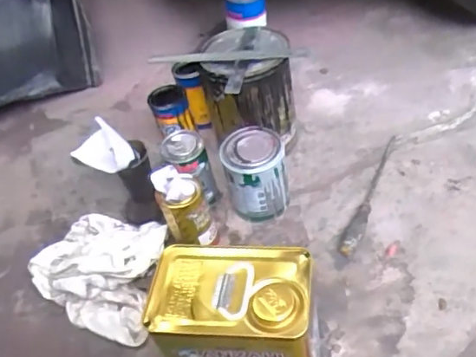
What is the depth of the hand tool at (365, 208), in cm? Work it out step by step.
Edge pixels: (396, 138), (338, 252)
True size parallel to the image plane ≈ 22.8 cm
Size in pixels = sqrt((396 - 338)^2 + (252 - 138)^2) = 128 px
Focal length ≈ 510 px
Distance = focal length * true size / size in pixels = 510 * 22.8 / 128 = 90.8 cm
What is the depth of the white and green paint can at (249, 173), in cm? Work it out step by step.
Edge pixels: (253, 125), (253, 220)
True size parallel to the image plane ≈ 16.5 cm
Size in pixels = 220 - 125 = 95 px
Distance = focal length * true size / size in pixels = 510 * 16.5 / 95 = 88.6 cm
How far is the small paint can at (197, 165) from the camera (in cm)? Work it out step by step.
Edge pixels: (163, 139), (219, 194)
True size parallel to the image plane ≈ 13.9 cm
Size in pixels = sqrt((219 - 163)^2 + (194 - 139)^2) = 78 px
Distance = focal length * true size / size in pixels = 510 * 13.9 / 78 = 90.9 cm
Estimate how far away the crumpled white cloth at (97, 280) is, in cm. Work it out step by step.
Edge pixels: (28, 269), (145, 292)
True size parallel to the image plane ≈ 19.7 cm
Size in pixels = sqrt((145 - 28)^2 + (292 - 269)^2) = 119 px
Distance = focal length * true size / size in pixels = 510 * 19.7 / 119 = 84.4 cm
